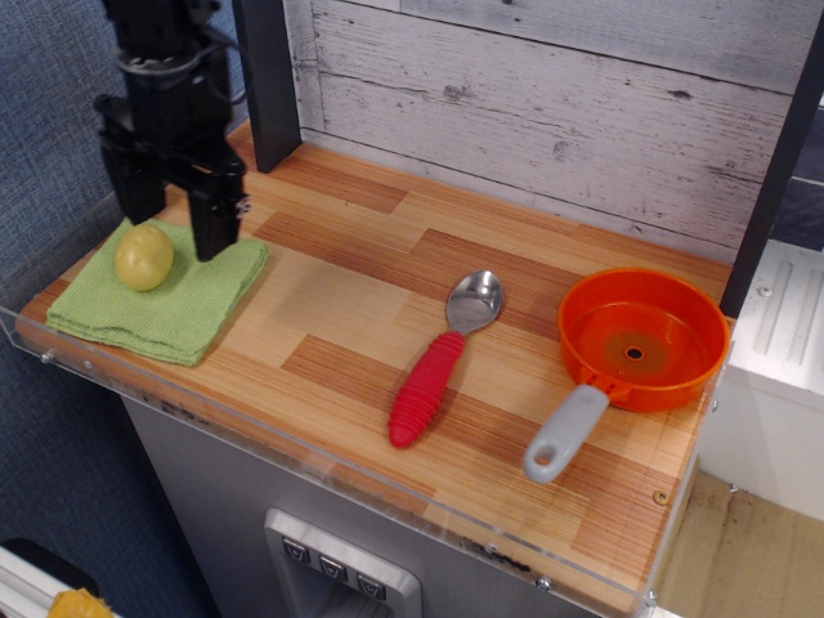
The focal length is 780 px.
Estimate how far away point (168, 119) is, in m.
0.380
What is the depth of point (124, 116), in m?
0.409
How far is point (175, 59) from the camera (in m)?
0.363
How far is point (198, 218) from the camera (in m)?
0.404
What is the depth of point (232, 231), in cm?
43.4
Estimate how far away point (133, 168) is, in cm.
42.9
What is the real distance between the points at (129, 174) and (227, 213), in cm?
6.6
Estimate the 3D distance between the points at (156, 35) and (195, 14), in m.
0.020
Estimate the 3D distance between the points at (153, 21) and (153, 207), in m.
0.132
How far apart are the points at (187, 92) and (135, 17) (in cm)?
4.2
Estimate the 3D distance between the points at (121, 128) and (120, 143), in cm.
0.9
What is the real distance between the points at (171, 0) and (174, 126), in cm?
6.2
